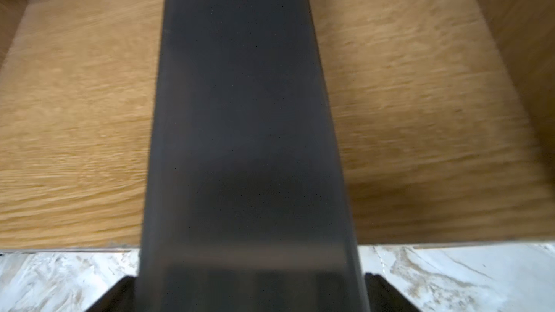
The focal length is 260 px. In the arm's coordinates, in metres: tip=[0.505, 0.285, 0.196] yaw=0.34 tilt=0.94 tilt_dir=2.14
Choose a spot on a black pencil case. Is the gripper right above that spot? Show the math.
Black pencil case: at (241, 113)
Spot straight below the gripper: (255, 288)
Gap right in the image ≈ 0.002 m
Gap up in the image ≈ 0.054 m
Image right, in the arm's axes = (cos(yaw), sin(yaw)) = (cos(0.34), sin(0.34)) = (0.943, 0.333)
Image up, in the arm's axes = (-sin(yaw), cos(yaw)) = (-0.333, 0.943)
Move = gap right * image right + gap up * image up = 0.002 * (0.943, 0.333) + 0.054 * (-0.333, 0.943) = (-0.016, 0.052) m
Goal = tip + move = (0.505, 0.285) + (-0.016, 0.052) = (0.489, 0.337) m
Distance to move = sqrt((-0.016)^2 + 0.052^2) = 0.054 m
Lined up (within 0.02 m)? 0.054 >= 0.02, so no
